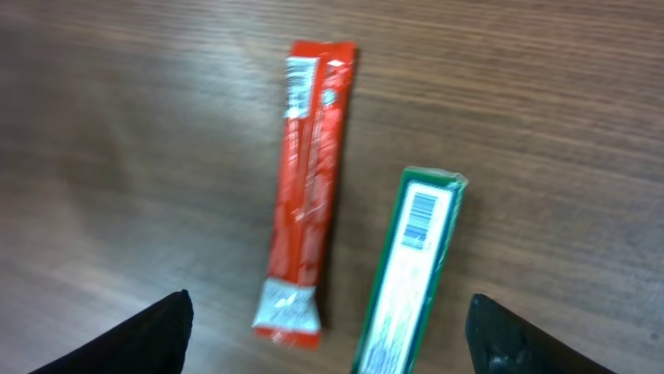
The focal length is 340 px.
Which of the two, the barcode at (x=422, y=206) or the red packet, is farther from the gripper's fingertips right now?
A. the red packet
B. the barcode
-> A.
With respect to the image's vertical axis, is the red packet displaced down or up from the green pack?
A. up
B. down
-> A.
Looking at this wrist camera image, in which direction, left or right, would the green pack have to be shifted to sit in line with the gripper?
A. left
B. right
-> A.
